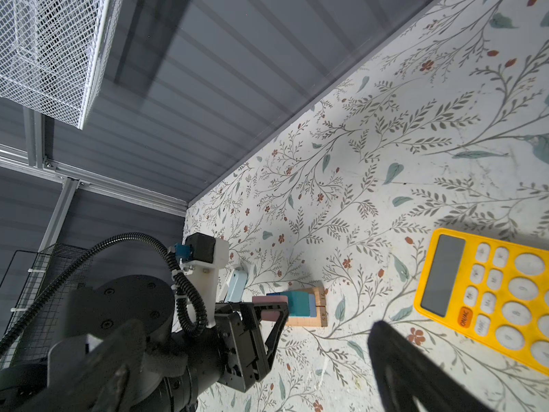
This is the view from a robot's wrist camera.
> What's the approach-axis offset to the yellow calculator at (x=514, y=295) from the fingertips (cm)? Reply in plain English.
The remaining forward travel before the fingers are even with the yellow calculator at (x=514, y=295) is 7.4cm.
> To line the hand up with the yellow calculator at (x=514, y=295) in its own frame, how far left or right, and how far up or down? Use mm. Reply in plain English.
The sideways and vertical offset from the gripper's axis to the yellow calculator at (x=514, y=295) is 215mm right and 63mm down.
